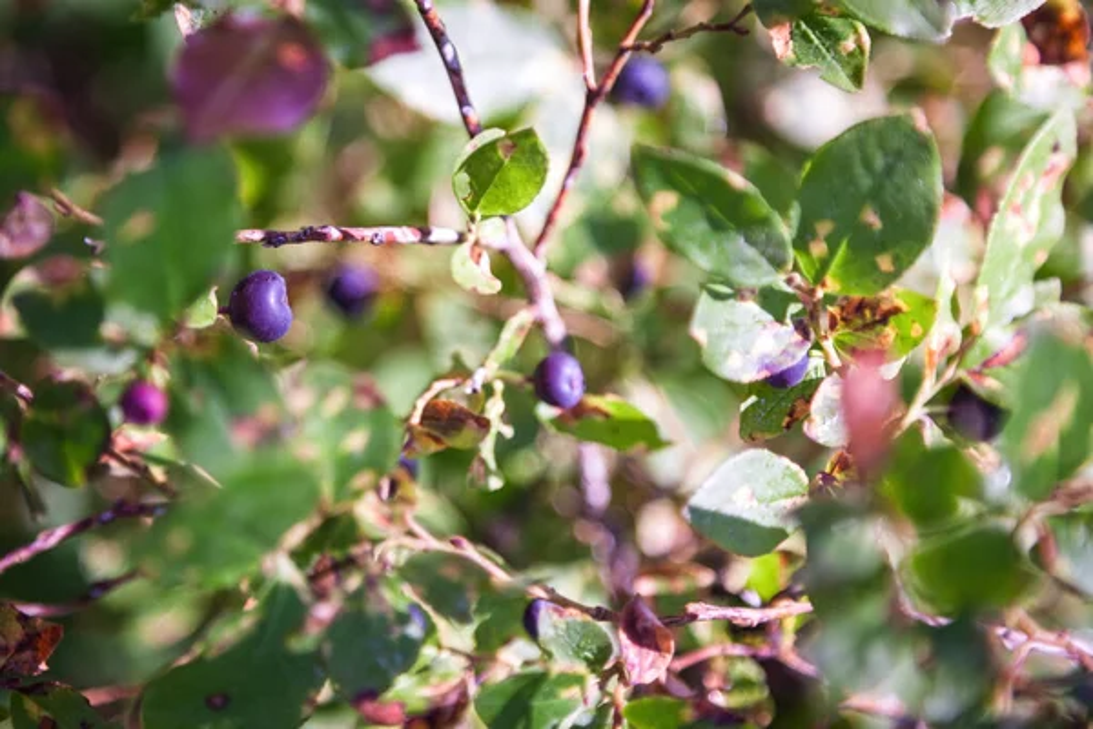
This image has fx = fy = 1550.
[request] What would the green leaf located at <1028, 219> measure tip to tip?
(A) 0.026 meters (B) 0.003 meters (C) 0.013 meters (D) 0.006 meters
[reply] (A)
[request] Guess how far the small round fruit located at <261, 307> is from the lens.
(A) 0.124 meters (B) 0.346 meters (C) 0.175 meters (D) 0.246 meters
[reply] (C)
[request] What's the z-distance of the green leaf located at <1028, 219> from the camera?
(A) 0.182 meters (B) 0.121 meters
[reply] (A)
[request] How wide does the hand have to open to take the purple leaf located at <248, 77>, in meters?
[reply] 0.011 meters
